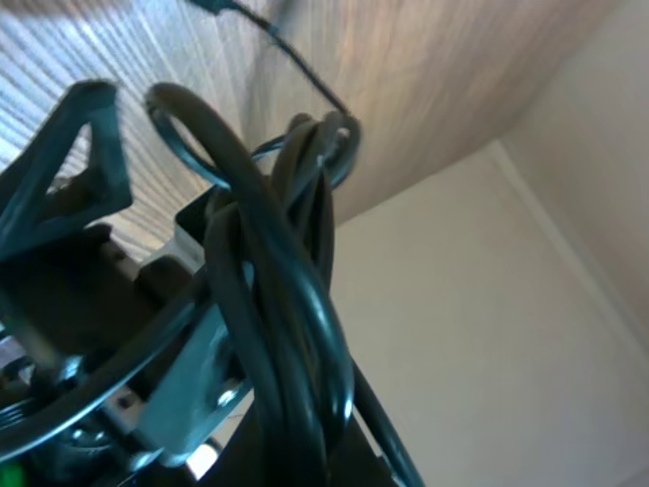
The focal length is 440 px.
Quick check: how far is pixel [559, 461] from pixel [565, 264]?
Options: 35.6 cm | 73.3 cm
35.6 cm

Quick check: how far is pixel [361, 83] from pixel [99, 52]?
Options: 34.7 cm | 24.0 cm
24.0 cm

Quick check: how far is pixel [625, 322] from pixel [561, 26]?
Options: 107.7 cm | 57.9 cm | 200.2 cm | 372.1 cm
57.9 cm

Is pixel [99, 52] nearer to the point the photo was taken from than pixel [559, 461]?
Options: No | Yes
Yes

